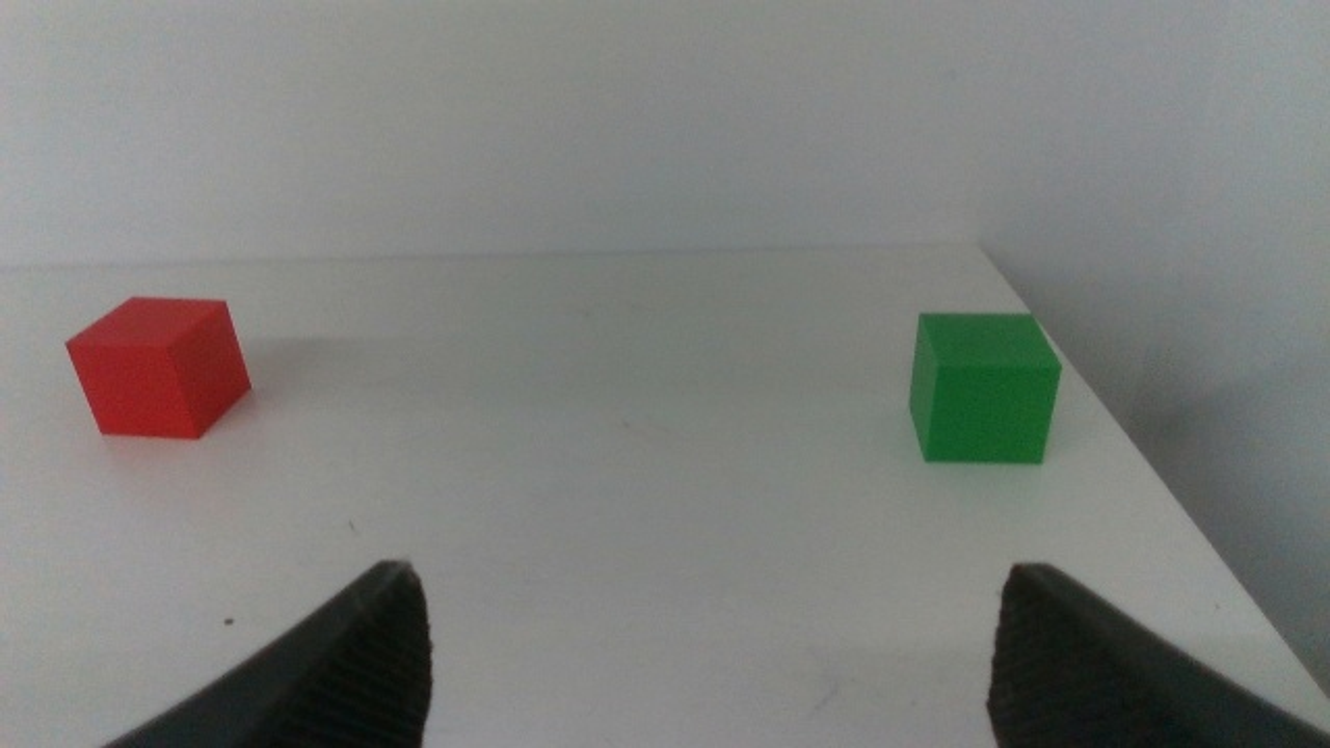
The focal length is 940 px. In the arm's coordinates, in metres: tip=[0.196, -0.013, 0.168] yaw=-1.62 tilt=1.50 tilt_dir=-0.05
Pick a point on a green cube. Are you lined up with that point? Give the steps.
Green cube: at (983, 389)
Where the gripper would land if lowered vertically: below the picture
Gap right in the picture ≈ 0.125 m
Gap up in the picture ≈ 0.269 m
Picture right, in the arm's axes = (cos(yaw), sin(yaw)) = (cos(-1.62), sin(-1.62)) = (-0.049, -0.999)
Picture up, in the arm's axes = (-sin(yaw), cos(yaw)) = (0.999, -0.049)
Move = gap right × picture right + gap up × picture up = 0.125 × (-0.049, -0.999) + 0.269 × (0.999, -0.049) = (0.263, -0.138) m
Target = tip + move = (0.196, -0.013) + (0.263, -0.138) = (0.459, -0.151) m
Distance to move = √(0.263² + (-0.138)²) = 0.297 m
Lined up (within 0.02 m)? 0.297 ≥ 0.02, so no
